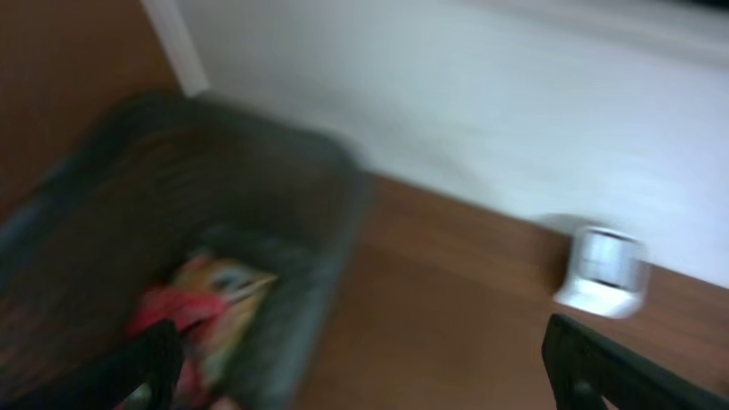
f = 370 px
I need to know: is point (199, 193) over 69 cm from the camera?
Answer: No
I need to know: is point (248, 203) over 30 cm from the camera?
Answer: Yes
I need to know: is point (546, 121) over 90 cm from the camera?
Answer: No
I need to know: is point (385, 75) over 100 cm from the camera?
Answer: No
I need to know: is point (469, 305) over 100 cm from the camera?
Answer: No
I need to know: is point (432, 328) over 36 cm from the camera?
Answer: Yes
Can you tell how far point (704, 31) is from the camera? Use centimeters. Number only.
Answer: 38
